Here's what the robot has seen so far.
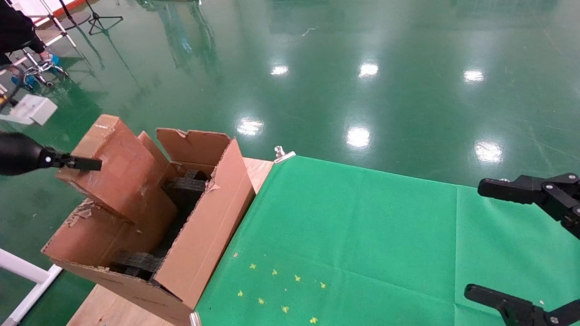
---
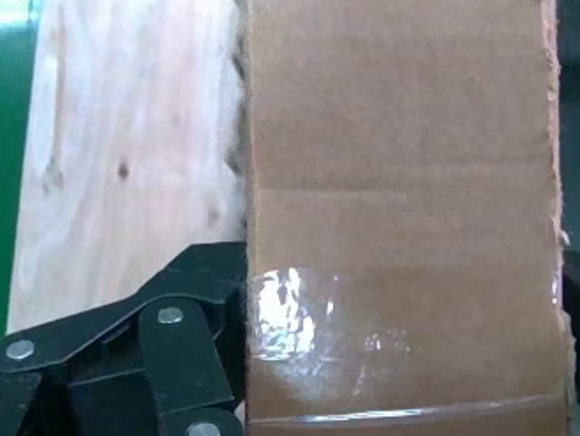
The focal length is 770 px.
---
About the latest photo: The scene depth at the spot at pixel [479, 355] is 5.0 inches.
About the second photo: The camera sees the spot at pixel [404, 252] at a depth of 5.1 inches.
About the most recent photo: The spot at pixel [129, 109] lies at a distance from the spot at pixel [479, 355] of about 13.4 inches.
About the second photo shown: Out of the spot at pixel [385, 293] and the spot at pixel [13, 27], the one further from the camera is the spot at pixel [13, 27].
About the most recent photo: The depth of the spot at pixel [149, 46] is 17.2 inches.
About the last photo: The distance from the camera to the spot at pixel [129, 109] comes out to 17.1 inches.
